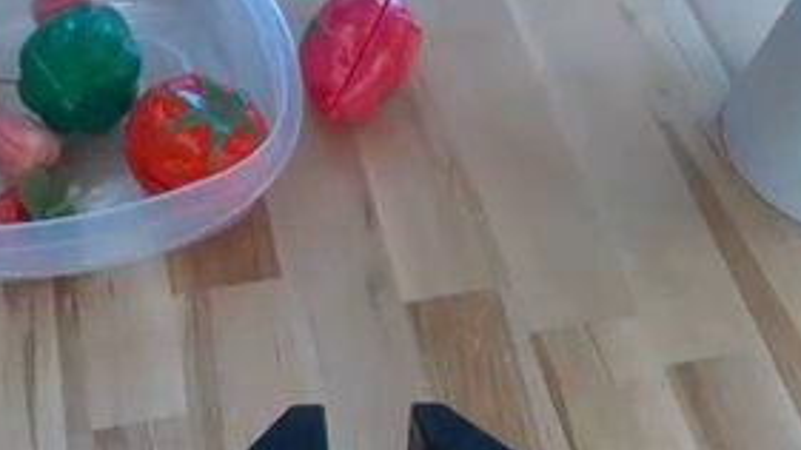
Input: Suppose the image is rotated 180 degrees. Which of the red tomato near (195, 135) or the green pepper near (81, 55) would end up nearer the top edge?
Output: The red tomato
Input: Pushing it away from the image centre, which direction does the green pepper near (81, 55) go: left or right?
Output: Left
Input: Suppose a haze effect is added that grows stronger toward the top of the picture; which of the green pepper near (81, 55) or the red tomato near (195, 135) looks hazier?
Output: The green pepper
